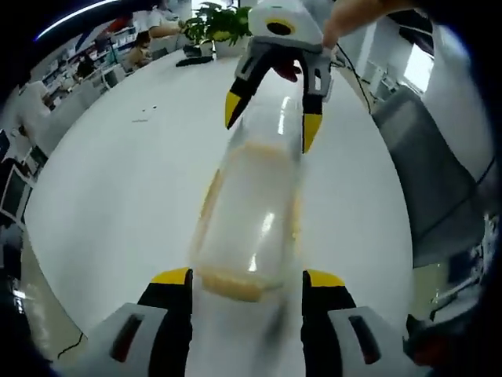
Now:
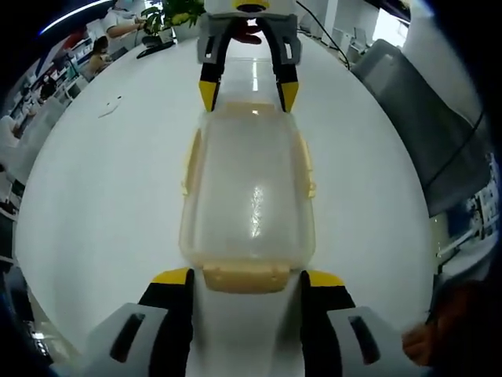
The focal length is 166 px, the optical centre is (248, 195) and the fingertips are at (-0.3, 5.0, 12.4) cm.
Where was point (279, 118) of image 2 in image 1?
[295, 156]
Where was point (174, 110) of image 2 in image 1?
[203, 135]
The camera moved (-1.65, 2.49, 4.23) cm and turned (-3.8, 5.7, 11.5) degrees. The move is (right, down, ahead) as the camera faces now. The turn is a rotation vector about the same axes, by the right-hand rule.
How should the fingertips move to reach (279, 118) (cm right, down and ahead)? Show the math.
Same point in image 1: (295, 156)
Lens distortion: too large to triangulate
Depth by eye: about 18.9 cm
Right of the camera: about 3.9 cm
Down from the camera: about -9.6 cm
Offset = (right, down, depth) - fingertips = (3.9, -9.6, 18.9) - (-0.3, 5.0, 12.4) = (4.2, -14.6, 6.5) cm
Between the fingers? no
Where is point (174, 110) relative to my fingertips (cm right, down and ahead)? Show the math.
Same point in image 1: (203, 135)
Lens distortion: too large to triangulate
Depth by eye: about 20.3 cm
Right of the camera: about -10.8 cm
Down from the camera: about -12.4 cm
Offset = (right, down, depth) - fingertips = (-10.8, -12.4, 20.3) - (-0.3, 5.0, 12.4) = (-10.5, -17.4, 7.9) cm
Between the fingers? no
